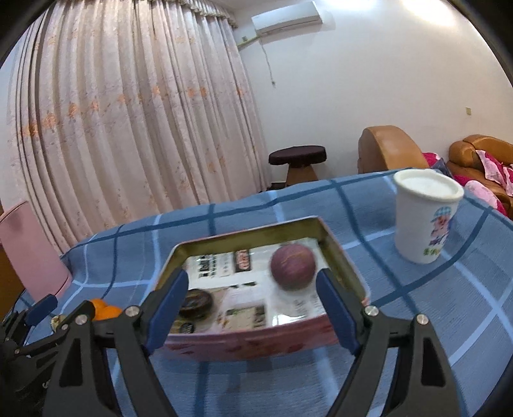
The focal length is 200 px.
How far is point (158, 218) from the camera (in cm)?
32.8
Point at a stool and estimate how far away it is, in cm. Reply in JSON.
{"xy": [300, 158], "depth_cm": 180.9}
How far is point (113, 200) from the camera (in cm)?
94.2
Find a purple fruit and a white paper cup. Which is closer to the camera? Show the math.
Purple fruit: pixel (292, 264), depth ≈ 17.7 cm
White paper cup: pixel (417, 204), depth ≈ 14.8 cm
Depths: 14.8 < 17.7
Answer: white paper cup
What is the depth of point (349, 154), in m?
2.079
